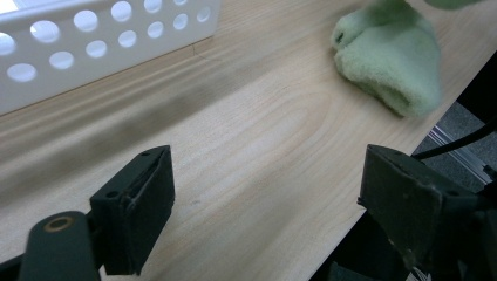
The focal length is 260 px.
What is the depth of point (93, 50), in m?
0.115
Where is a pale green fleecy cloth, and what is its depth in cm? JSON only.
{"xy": [383, 41], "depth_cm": 16.1}
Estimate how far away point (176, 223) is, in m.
0.111
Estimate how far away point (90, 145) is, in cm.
11.8
